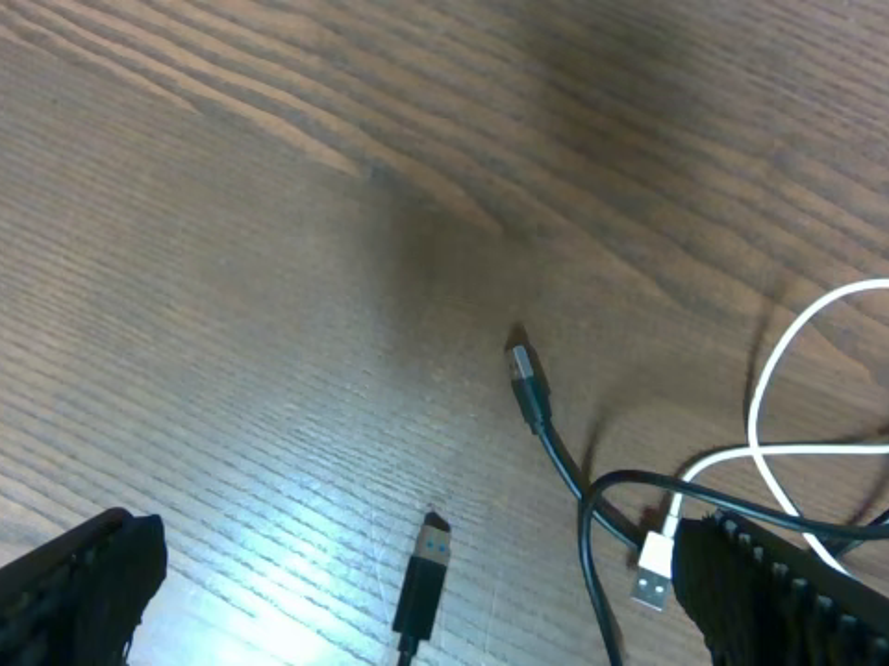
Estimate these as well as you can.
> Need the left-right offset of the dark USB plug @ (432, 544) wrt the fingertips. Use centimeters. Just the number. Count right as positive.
0.4
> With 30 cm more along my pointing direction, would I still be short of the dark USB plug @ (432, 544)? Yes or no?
no
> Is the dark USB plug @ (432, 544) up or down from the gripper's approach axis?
down
